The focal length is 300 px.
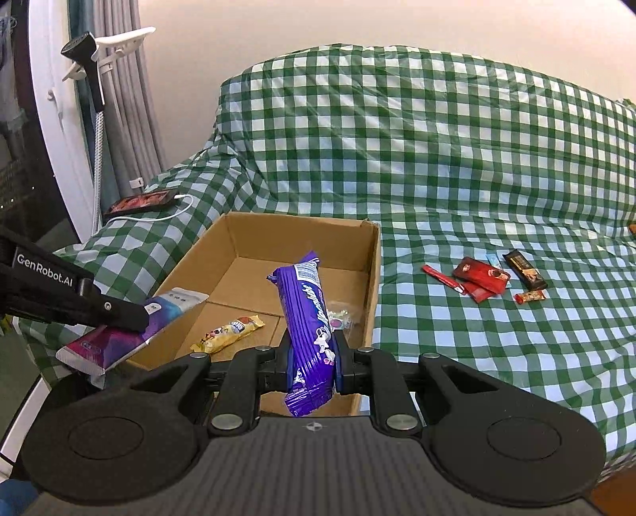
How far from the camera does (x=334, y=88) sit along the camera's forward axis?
2.099ft

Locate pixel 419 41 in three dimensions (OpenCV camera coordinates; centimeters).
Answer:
(28.5, -61.7, 60.6)

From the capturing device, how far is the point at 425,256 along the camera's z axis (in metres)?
0.584

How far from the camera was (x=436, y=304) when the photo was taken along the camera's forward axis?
0.487m

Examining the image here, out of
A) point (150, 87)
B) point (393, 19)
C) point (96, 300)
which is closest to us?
point (96, 300)

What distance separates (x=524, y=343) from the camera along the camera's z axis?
38.8cm

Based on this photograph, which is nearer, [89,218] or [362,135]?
[362,135]

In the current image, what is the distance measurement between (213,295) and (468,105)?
28.34 inches

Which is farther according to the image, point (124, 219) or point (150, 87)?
point (150, 87)

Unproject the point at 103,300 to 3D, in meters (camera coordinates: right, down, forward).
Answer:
(-0.128, 0.021, 0.146)

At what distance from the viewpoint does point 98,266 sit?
359mm

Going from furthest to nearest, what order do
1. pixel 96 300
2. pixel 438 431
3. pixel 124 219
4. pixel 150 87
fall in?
1. pixel 150 87
2. pixel 124 219
3. pixel 96 300
4. pixel 438 431

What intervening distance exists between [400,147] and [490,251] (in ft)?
1.072

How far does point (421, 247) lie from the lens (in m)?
0.609

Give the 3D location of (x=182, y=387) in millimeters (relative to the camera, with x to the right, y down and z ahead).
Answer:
(-35, 32, 68)

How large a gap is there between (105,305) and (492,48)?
0.979 m

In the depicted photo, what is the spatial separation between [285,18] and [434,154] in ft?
1.942

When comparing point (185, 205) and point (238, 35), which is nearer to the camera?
point (185, 205)

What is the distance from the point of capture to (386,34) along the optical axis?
0.619m

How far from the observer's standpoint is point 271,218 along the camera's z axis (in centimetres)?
50.6

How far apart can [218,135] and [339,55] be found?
1.295 feet

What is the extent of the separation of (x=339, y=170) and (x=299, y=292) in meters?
0.638

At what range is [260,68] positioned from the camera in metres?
0.655
